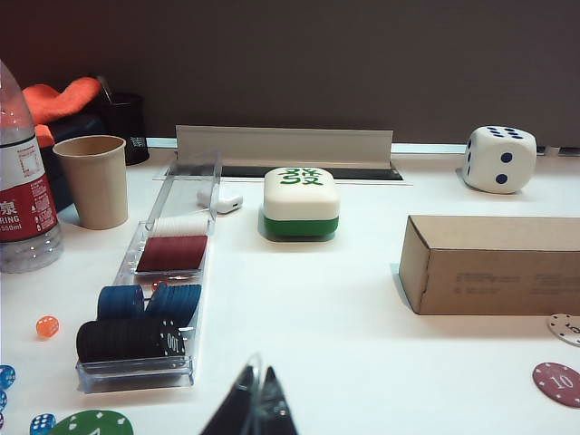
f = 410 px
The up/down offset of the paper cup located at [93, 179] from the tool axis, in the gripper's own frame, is 4.0 inches down.
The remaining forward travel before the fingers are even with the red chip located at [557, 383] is 5.5 inches.
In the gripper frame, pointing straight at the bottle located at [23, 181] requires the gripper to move down.
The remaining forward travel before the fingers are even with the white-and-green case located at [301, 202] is 13.2 inches.
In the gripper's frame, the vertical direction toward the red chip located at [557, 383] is down.
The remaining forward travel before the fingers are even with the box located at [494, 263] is 8.6 inches.
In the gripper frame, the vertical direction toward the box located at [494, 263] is down.
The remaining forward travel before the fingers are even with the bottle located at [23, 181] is 10.8 inches.
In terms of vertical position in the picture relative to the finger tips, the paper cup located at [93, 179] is further up.
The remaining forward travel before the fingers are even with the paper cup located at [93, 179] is 13.7 inches.
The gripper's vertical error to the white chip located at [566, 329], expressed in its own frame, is 6.8 inches down.
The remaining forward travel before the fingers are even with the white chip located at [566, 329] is 7.9 inches.
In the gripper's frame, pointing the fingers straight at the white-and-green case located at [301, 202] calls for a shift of 0.4 inches to the right and 4.8 inches down.
